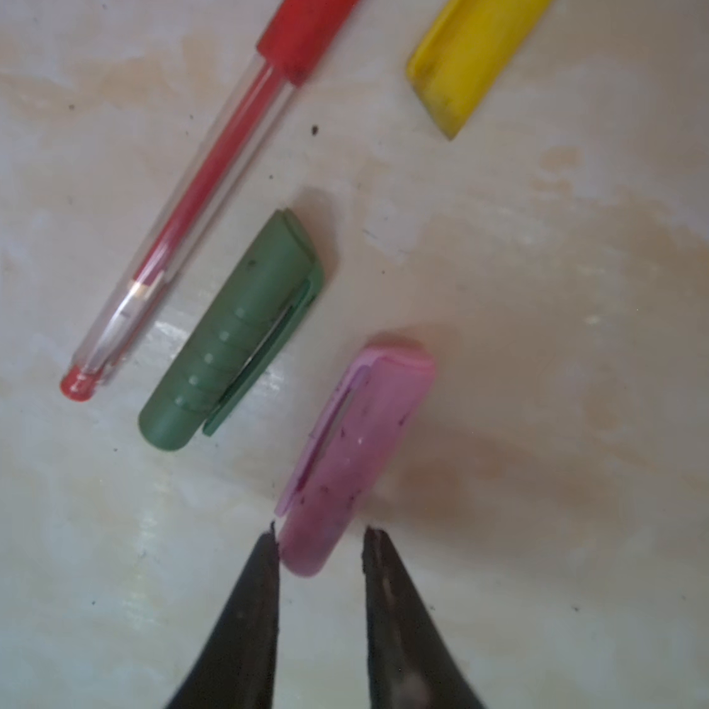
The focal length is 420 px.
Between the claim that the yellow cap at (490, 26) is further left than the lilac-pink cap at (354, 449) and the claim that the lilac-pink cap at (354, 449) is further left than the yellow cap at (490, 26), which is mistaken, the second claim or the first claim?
The first claim.
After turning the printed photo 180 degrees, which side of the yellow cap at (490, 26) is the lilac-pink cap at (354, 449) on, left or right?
Right.
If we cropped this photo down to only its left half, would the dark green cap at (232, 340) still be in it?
Yes.
